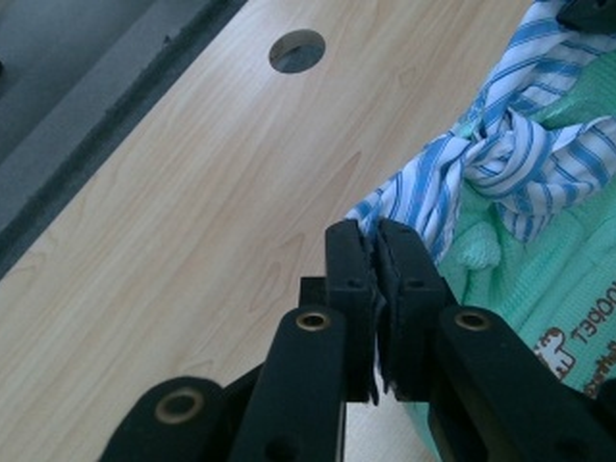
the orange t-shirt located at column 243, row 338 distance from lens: Not found.
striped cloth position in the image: column 501, row 162
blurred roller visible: No.
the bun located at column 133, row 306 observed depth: No bun in view.
